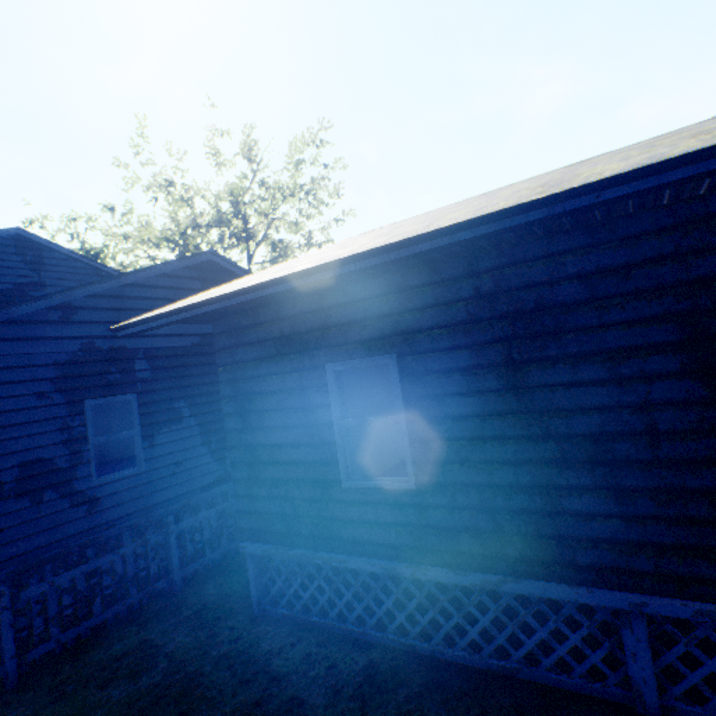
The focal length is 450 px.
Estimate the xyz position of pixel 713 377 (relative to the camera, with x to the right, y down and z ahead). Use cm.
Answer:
(295, 16, 378)

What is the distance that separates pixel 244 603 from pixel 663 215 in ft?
24.8

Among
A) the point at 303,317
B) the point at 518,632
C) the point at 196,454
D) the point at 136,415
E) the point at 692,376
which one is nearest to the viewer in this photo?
the point at 692,376

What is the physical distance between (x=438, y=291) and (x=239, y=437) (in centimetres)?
381

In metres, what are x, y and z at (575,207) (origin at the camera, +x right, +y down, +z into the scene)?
(1.52, -1.06, 3.12)

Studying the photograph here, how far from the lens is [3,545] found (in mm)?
7089

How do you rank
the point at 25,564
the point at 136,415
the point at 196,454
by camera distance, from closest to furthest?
the point at 25,564
the point at 136,415
the point at 196,454

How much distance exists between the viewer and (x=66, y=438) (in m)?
8.02

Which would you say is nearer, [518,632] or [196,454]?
[518,632]

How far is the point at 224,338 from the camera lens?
22.5ft

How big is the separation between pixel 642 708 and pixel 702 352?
129 inches

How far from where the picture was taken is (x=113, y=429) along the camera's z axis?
1864 centimetres

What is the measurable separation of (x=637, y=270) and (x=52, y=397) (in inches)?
353

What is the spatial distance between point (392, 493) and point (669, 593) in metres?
2.74

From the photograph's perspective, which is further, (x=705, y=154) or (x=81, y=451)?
(x=81, y=451)

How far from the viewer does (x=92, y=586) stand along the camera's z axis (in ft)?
22.5

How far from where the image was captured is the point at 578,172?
4.90 meters

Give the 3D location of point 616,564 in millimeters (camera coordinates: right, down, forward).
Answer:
(2385, 1906, 4263)

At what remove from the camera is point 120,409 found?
62.3 feet

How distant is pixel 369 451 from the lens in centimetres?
999

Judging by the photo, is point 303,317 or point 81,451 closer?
point 303,317

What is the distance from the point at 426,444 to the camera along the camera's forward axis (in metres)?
5.18

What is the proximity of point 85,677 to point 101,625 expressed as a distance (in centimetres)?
111
